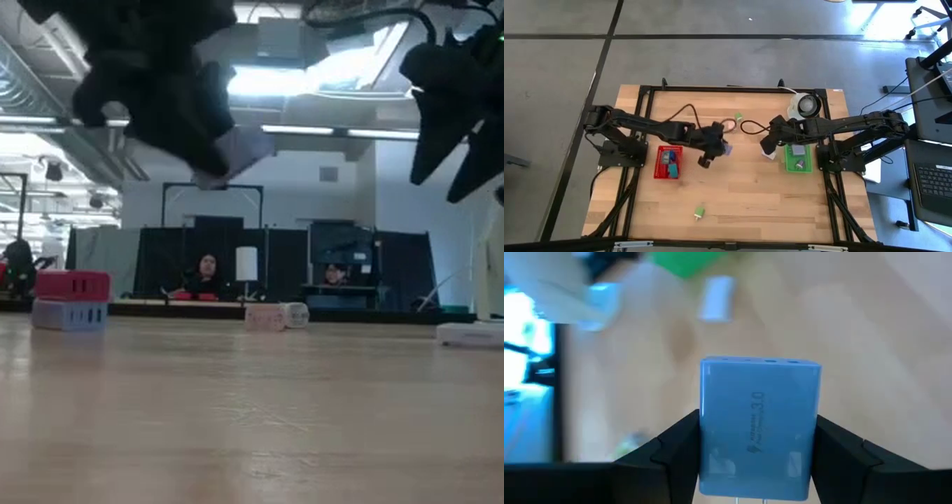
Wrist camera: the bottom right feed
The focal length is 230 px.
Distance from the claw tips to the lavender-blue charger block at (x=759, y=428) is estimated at 1 in.
